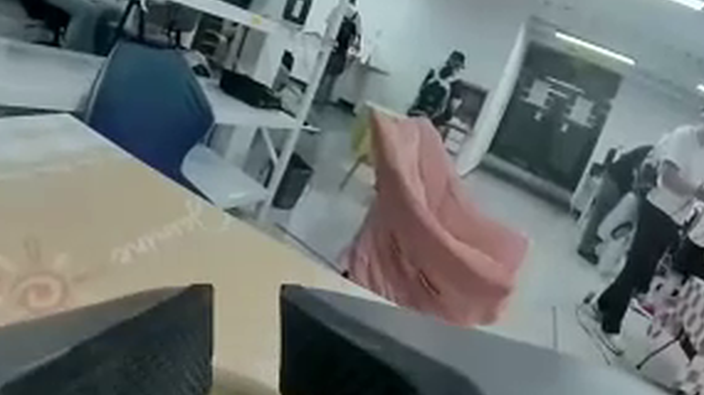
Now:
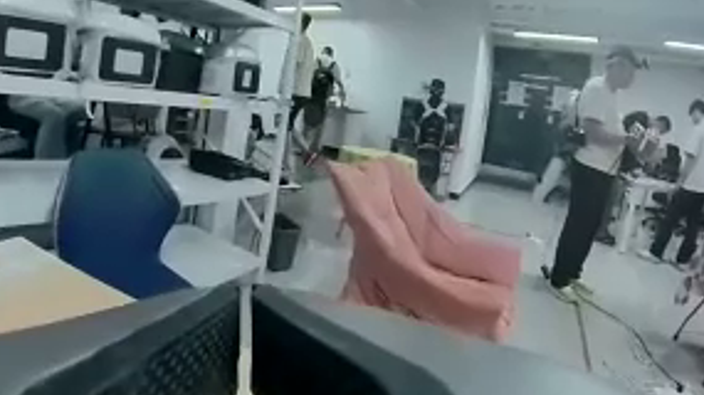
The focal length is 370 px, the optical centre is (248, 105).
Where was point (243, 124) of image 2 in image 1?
[275, 56]
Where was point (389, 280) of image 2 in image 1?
[407, 235]
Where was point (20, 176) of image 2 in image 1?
[52, 62]
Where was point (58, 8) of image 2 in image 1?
out of view
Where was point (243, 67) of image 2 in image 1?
out of view
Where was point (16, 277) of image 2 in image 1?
[66, 154]
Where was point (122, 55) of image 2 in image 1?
out of view
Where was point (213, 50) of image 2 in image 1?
out of view
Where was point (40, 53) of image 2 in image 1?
out of view
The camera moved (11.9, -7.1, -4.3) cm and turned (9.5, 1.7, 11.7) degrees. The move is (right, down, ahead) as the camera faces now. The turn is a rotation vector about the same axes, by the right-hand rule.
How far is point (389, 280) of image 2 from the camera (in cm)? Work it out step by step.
Match in image 1: (407, 235)
Lens distortion: too large to triangulate
Depth ≈ 108.1 cm
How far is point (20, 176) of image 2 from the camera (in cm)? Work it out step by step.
Match in image 1: (52, 62)
Lens distortion: too large to triangulate
Depth ≈ 128.7 cm
